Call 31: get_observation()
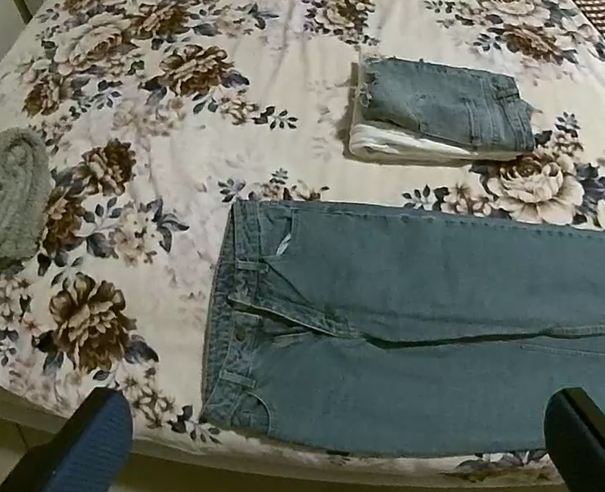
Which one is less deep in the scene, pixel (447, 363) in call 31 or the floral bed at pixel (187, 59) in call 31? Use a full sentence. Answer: Looking at pixel (447, 363) in call 31 and the floral bed at pixel (187, 59) in call 31, what sits nearer the lens is pixel (447, 363) in call 31.
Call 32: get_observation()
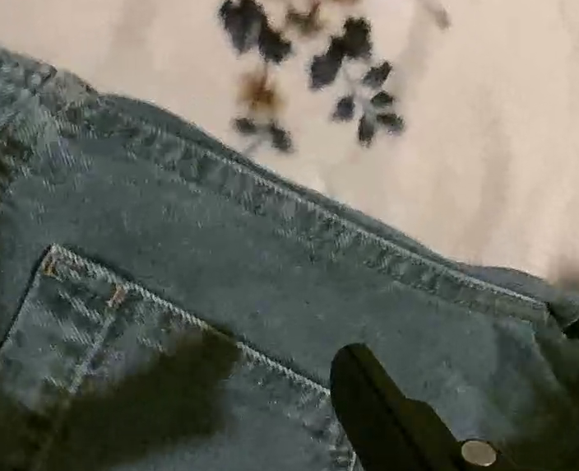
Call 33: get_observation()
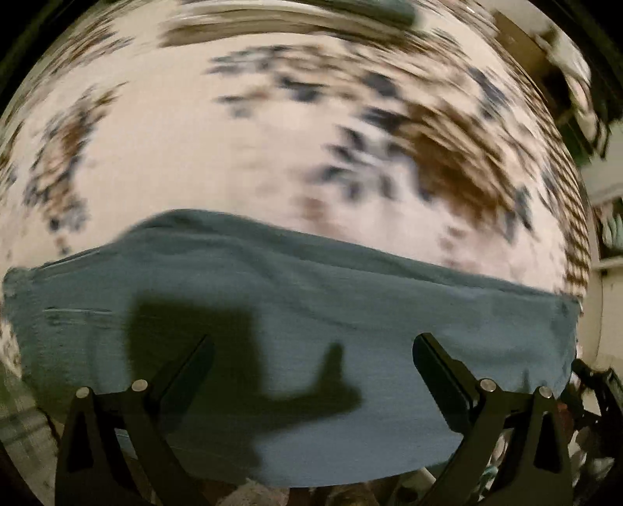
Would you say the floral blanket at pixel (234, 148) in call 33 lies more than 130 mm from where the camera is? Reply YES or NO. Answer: YES.
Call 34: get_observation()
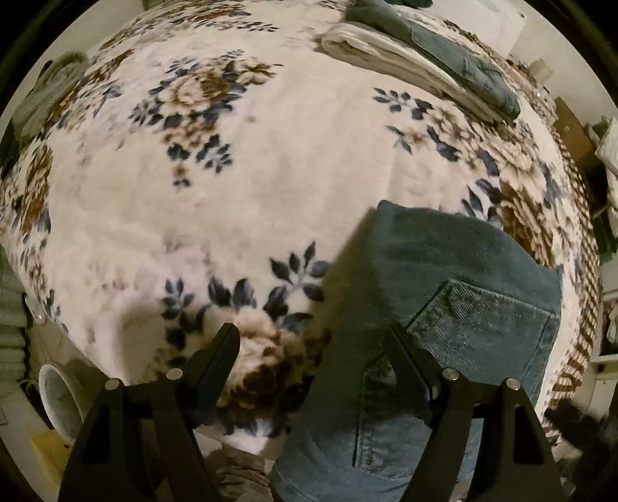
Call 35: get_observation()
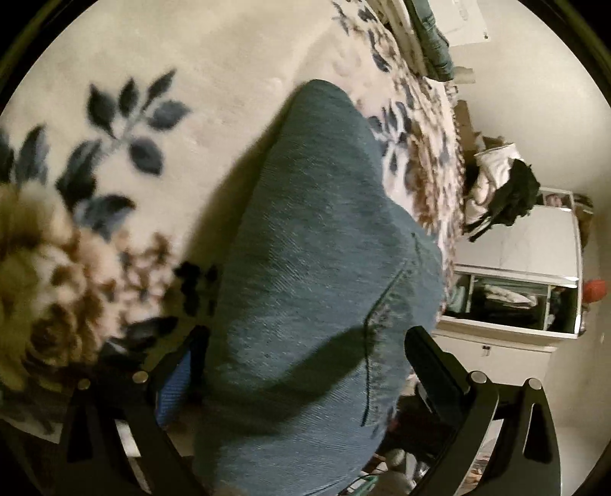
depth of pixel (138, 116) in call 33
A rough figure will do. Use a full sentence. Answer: Pixel (138, 116) in call 33 is at a depth of 179 mm.
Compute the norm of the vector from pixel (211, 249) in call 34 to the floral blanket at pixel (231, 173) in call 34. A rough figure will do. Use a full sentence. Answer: The direct distance between pixel (211, 249) in call 34 and the floral blanket at pixel (231, 173) in call 34 works out to 74 mm.
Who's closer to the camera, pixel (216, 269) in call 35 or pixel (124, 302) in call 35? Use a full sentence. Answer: Of the two, pixel (216, 269) in call 35 and pixel (124, 302) in call 35, the one nearest the camera is pixel (124, 302) in call 35.
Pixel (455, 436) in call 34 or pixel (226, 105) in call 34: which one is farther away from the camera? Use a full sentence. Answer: Out of pixel (455, 436) in call 34 and pixel (226, 105) in call 34, the one further from the camera is pixel (226, 105) in call 34.
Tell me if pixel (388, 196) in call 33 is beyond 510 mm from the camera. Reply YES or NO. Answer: NO.
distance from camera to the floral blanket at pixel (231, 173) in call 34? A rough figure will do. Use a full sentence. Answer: The depth of the floral blanket at pixel (231, 173) in call 34 is 203 mm.
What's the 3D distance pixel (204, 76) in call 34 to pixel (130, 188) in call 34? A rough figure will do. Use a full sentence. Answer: The distance separating pixel (204, 76) in call 34 and pixel (130, 188) in call 34 is roughly 185 mm.
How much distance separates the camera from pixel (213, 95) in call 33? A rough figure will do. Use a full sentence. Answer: The estimated depth of pixel (213, 95) in call 33 from the camera is 190 mm.
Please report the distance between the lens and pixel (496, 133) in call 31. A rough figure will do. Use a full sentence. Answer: The depth of pixel (496, 133) in call 31 is 1171 mm.
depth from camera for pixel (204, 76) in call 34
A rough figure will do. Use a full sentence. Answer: Seen from the camera, pixel (204, 76) in call 34 lies at a depth of 223 mm.
